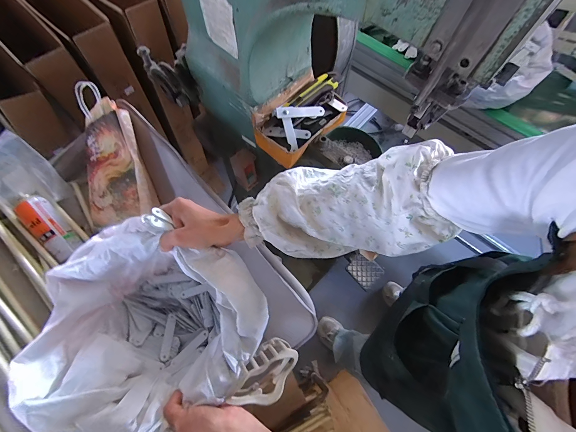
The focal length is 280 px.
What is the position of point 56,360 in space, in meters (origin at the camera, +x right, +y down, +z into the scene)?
(-0.330, 0.205, 0.395)

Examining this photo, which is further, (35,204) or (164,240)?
(35,204)

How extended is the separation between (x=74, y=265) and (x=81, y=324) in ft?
0.343

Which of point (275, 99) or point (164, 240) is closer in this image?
point (164, 240)

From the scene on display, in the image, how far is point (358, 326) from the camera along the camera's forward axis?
1353 millimetres

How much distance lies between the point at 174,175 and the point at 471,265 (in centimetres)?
61.1

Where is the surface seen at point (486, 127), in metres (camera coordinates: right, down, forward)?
(0.554, -0.248, 0.777)

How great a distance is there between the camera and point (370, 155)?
68.2 centimetres

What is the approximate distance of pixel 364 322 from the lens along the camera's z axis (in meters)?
1.394

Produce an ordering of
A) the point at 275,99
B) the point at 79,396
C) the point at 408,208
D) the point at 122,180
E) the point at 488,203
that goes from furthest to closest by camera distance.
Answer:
the point at 122,180
the point at 275,99
the point at 79,396
the point at 408,208
the point at 488,203

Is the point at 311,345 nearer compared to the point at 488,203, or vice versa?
the point at 488,203

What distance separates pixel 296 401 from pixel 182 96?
34.35 inches

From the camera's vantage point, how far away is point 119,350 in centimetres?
40.6

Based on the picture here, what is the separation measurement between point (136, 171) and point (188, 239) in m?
0.360

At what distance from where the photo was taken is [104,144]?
2.132ft

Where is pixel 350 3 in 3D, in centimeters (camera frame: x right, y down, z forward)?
(6.5, -22.0, 28.9)

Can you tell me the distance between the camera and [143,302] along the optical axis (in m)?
0.583

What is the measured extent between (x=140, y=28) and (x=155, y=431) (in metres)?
1.063

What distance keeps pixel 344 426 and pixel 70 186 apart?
119.8 cm

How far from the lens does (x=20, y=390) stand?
0.347 meters

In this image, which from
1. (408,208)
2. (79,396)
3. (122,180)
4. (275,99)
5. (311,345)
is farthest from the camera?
(311,345)

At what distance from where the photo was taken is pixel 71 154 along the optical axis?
2.495 ft

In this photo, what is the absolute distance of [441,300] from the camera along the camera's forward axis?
464 mm
